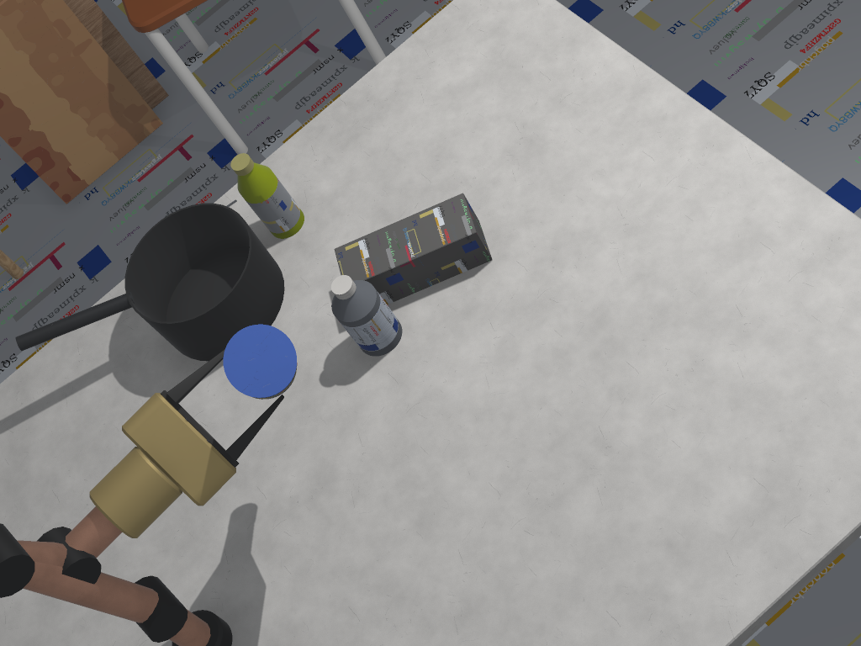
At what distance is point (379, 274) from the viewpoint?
1.954 meters

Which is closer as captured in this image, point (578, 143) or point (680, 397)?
point (680, 397)

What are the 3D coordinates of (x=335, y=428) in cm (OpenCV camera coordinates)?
(-12.8, 14.2, 193.8)

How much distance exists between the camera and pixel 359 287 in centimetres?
189.4

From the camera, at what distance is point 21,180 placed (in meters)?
3.525

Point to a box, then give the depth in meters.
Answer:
(417,250), 1.950 meters

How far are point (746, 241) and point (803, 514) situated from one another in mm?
387

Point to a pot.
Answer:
[191,283]

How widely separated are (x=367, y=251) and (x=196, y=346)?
0.284 metres

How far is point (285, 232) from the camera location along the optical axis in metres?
2.128

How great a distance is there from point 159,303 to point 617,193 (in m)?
0.692

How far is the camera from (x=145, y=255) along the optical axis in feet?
6.869

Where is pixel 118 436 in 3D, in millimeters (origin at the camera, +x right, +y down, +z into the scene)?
(-447, 162, 2062)

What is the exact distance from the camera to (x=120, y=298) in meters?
2.035

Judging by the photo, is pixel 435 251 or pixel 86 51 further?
pixel 86 51

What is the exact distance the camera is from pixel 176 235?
2115 mm

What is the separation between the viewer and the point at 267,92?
337.9cm

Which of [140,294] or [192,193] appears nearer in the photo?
[140,294]

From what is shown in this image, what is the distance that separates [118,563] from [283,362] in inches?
23.93
